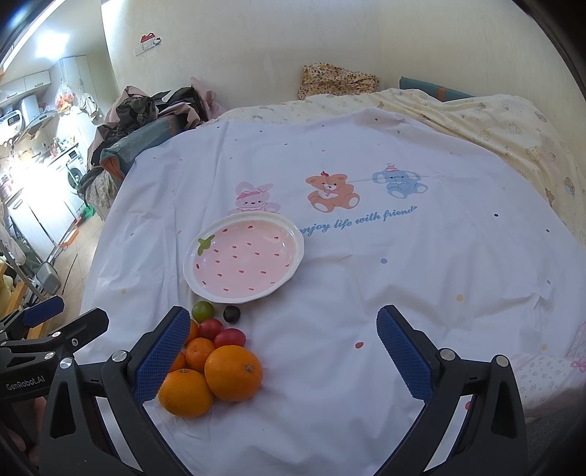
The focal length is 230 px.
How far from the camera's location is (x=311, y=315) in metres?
0.27

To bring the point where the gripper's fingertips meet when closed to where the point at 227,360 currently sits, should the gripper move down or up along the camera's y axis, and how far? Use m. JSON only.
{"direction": "down", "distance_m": 0.084}

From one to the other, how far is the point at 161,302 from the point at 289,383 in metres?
0.22

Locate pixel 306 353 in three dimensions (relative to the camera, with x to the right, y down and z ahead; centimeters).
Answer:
(2.5, 12.6, 23.7)

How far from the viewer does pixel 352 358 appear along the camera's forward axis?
222mm

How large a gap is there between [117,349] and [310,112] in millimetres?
1107

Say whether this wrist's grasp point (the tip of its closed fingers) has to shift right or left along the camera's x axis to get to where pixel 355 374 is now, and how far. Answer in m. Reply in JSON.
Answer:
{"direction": "right", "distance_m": 0.075}

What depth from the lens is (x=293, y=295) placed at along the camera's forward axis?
0.30m

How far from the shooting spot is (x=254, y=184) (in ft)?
1.71

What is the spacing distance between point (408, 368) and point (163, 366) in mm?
102

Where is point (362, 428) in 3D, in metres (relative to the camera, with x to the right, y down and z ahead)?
(0.074, 0.176, 0.151)

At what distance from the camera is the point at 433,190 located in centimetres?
40.2

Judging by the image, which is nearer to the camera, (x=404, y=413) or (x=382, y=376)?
(x=404, y=413)

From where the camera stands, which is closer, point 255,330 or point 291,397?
point 291,397

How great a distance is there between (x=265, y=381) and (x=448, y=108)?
107.5 cm

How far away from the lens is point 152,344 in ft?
0.24

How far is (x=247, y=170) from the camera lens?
567mm

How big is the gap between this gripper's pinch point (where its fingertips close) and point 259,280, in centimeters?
21.2

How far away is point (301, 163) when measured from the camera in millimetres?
556

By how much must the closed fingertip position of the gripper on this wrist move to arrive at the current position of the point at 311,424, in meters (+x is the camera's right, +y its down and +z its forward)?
(0.025, 0.138, 0.036)

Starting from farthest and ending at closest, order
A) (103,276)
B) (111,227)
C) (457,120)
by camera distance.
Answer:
1. (457,120)
2. (111,227)
3. (103,276)

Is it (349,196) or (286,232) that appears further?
(349,196)

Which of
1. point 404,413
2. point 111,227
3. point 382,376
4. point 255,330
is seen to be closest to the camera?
point 404,413

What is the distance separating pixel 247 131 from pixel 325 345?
0.76 metres

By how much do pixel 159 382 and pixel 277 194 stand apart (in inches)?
17.49

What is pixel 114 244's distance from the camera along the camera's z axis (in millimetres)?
412

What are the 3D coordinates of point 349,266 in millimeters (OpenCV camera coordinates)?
(96, 34, 319)
